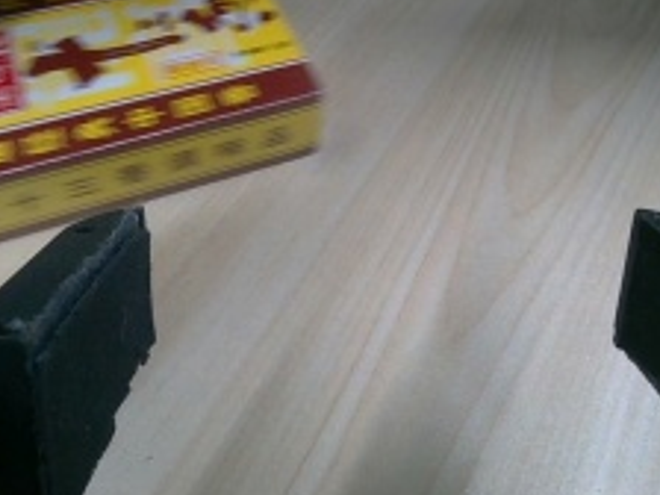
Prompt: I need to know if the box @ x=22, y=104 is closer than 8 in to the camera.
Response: Yes

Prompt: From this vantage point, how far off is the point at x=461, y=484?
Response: 5.2 in

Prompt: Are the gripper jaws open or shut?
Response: Open

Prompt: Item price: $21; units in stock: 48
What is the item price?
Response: The item price is $21.

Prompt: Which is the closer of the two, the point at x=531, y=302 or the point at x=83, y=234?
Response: The point at x=83, y=234

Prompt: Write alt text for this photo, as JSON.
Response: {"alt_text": "A yellow and dark red box on a pale wood-grain surface, seen between two dark gripper jaws."}

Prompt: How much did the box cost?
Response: I can't tell the box's price from the photo.

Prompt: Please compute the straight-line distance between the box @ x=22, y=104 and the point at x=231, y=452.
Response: 3.5 in

